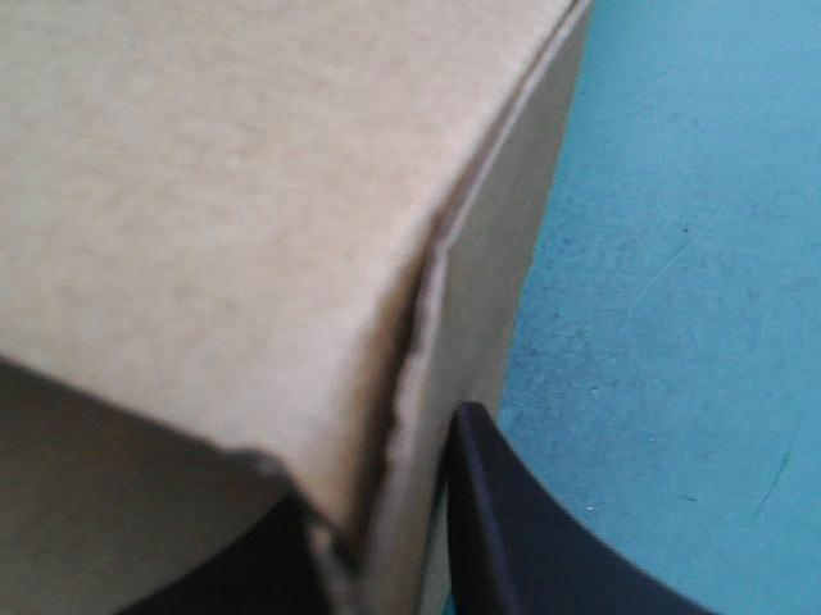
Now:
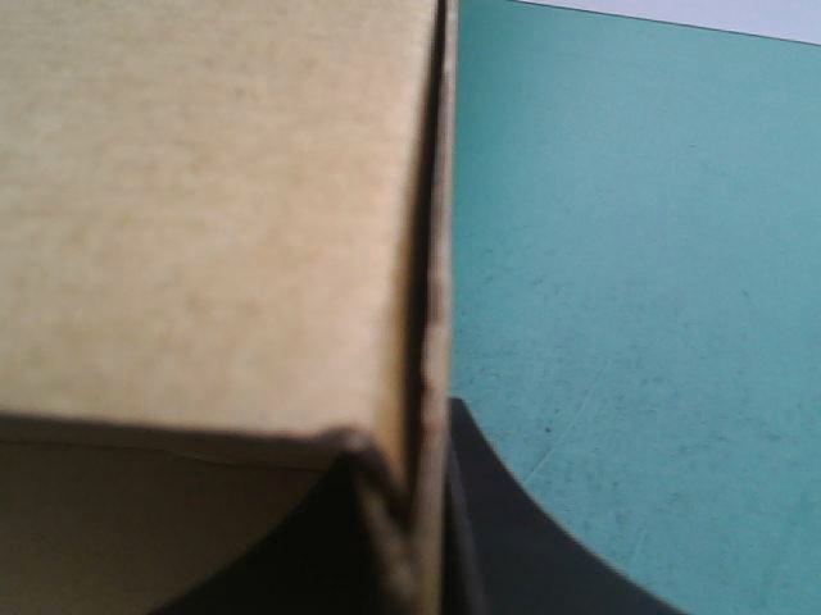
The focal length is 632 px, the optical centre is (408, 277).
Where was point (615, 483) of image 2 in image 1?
[747, 269]
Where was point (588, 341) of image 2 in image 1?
[725, 163]
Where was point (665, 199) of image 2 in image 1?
[803, 49]
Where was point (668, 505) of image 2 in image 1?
[798, 286]
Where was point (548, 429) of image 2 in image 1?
[686, 230]
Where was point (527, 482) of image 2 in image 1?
[666, 267]
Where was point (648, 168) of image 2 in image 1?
[787, 24]
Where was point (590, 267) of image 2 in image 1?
[729, 105]
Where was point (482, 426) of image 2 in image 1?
[624, 226]
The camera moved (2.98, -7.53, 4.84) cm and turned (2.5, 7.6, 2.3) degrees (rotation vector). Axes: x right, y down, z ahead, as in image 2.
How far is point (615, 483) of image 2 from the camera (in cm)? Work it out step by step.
In image 1: (747, 269)
Lens distortion: small
With the camera's turn undone = (747, 269) rotated by (-2.5, -7.6, -2.3) degrees = (646, 285)
Disparity in y = 285 - 483 = -198 px
Pixels from centre = 285 - 277 = 8 px
Depth = (focal length · move down - pixels from centre · move ahead) / disparity = (632 · (-7.53) - 8 · 4.84) / (-198) = (-4758.96 - 38.72) / (-198) = -4797.68 / (-198) = 24.2 cm
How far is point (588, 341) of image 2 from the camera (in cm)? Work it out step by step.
In image 1: (725, 163)
Lens distortion: small
With the camera's turn undone = (725, 163) rotated by (-2.5, -7.6, -2.3) degrees = (620, 186)
Disparity in y = 186 - 341 = -155 px
Pixels from centre = 186 - 277 = -91 px
Depth = (focal length · move down - pixels from centre · move ahead) / disparity = (632 · (-7.53) - (-91) · 4.84) / (-155) = (-4758.96 - (-440.44)) / (-155) = -4318.52 / (-155) = 27.9 cm
